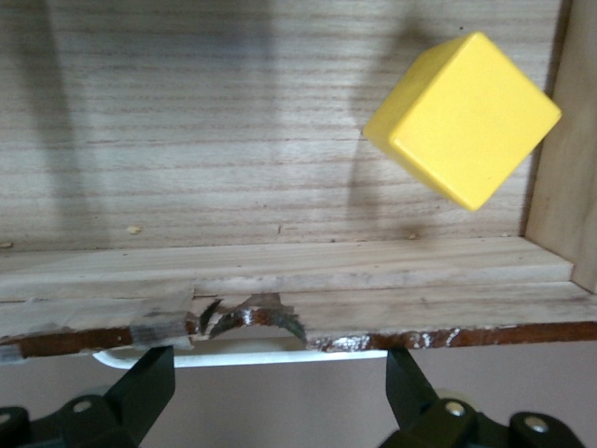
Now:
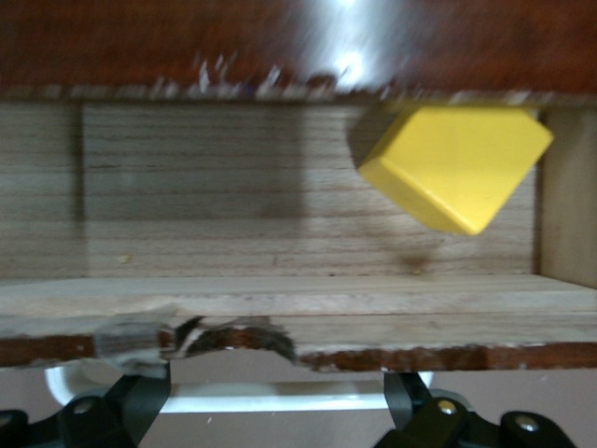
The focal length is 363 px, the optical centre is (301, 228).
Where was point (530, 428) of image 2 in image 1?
on the gripper
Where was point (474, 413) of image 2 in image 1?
on the gripper
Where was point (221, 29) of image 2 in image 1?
out of view
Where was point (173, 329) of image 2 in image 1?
moved
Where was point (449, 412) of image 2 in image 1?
on the gripper
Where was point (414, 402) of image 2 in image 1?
on the gripper
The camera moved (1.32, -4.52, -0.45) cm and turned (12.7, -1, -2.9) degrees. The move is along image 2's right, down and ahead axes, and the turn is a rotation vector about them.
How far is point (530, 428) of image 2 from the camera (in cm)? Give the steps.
In image 1: it moves with the camera, so can't triangulate
Depth by eye ≈ 9.3 cm
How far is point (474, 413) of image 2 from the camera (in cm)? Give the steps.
In image 1: it moves with the camera, so can't triangulate
Depth by eye ≈ 10.4 cm
